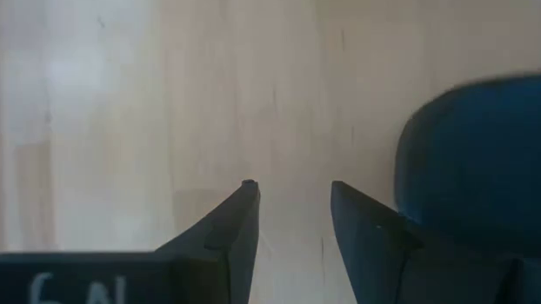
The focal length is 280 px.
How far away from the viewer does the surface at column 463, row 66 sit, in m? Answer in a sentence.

The scene depth at the surface at column 463, row 66 is 0.13 metres.

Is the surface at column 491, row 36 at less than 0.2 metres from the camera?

Yes

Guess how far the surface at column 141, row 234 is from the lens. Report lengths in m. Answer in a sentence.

The distance from the camera to the surface at column 141, row 234 is 0.18 metres.

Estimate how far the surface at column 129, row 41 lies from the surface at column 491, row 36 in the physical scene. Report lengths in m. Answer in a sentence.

From the surface at column 491, row 36 to the surface at column 129, row 41 it is 0.21 metres.

